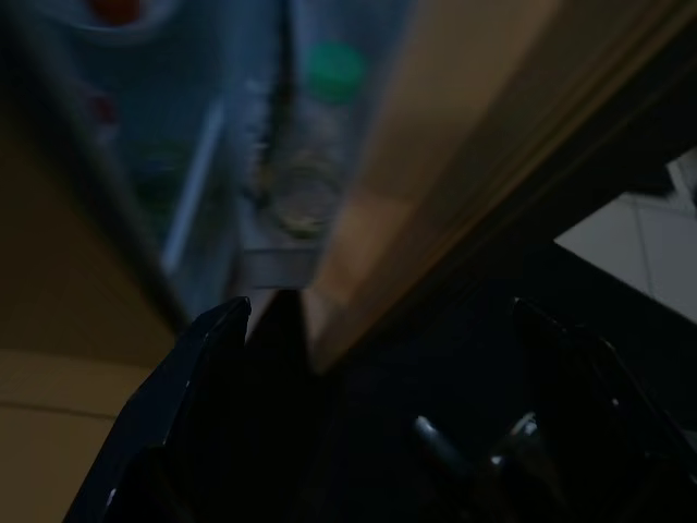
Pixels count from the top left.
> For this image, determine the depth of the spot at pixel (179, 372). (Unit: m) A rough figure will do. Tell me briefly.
The z-distance from the camera to the spot at pixel (179, 372) is 0.08 meters.
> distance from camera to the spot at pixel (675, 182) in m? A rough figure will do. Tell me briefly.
Along the camera's viewing axis, the spot at pixel (675, 182) is 1.07 meters out.
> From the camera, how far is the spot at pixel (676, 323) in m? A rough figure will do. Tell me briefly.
From where the picture was taken, the spot at pixel (676, 323) is about 0.91 meters away.
